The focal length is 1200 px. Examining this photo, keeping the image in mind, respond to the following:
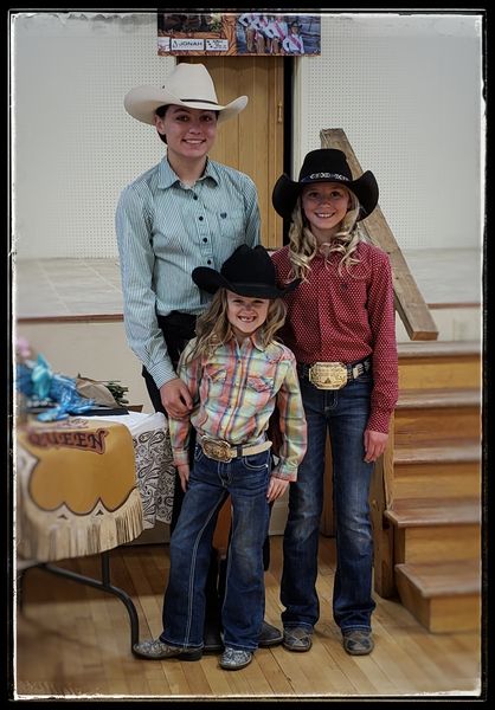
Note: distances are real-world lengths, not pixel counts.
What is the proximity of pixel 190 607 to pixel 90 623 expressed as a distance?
0.30m

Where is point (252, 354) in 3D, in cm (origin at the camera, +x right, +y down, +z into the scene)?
(1, 0, 263)

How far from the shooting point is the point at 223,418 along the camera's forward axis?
2.62 m

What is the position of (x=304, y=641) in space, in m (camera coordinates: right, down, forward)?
(0.14, 0.68, 2.84)

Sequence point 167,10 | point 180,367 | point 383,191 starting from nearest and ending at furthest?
1. point 167,10
2. point 180,367
3. point 383,191

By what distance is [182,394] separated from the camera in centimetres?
268

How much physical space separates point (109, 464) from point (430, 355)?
0.88 metres

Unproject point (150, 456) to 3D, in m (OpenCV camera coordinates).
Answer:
(-0.23, 0.24, 2.80)

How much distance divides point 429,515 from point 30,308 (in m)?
1.02

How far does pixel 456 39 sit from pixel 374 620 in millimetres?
1430

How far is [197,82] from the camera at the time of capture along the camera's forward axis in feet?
8.65

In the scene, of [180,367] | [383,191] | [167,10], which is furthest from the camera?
[383,191]

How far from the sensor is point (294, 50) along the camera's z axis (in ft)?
10.2

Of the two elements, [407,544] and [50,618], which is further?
[407,544]

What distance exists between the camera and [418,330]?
3.04 m

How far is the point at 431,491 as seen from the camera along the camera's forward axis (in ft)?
8.74

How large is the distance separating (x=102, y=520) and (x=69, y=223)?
72 centimetres

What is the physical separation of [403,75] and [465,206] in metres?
1.00

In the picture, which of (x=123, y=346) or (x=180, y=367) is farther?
(x=123, y=346)

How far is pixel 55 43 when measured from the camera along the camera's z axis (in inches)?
93.7

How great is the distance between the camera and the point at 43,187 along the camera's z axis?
2.40m

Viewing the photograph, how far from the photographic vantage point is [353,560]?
9.29 feet

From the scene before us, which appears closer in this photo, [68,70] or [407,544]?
[68,70]
